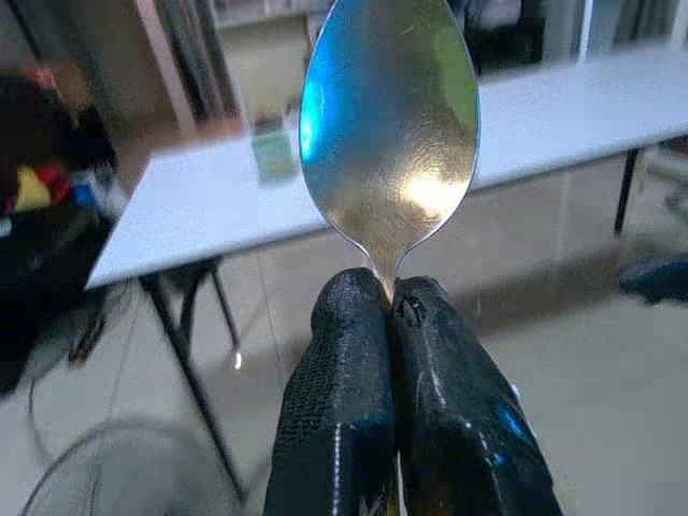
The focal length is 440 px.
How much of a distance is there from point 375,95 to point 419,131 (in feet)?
0.045

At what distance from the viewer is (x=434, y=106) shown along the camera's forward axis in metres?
0.101

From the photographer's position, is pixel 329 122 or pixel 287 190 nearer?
pixel 329 122

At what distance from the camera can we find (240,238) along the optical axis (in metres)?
0.673

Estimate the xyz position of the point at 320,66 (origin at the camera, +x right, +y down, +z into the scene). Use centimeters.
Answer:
(-0.7, -4.7, 10.7)

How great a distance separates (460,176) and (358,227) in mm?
27

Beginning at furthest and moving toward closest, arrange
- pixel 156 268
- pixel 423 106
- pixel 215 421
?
pixel 215 421 > pixel 156 268 > pixel 423 106

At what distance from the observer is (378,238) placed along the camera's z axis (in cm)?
10.4

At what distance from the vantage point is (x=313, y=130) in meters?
0.108

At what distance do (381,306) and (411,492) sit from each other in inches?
1.46

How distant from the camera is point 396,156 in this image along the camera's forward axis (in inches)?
4.12

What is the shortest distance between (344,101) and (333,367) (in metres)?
0.069

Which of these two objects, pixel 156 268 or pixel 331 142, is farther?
pixel 156 268

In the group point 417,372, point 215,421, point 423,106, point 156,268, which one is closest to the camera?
point 417,372

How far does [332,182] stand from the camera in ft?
0.353

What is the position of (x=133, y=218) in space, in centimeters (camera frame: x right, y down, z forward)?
(-39.1, -7.4, 79.8)

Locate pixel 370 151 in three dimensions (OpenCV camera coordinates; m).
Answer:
(0.005, -0.026, 0.106)

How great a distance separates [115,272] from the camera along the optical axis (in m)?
0.649

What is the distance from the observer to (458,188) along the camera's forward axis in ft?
0.334

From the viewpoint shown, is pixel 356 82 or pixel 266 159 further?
pixel 266 159

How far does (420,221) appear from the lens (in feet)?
0.338
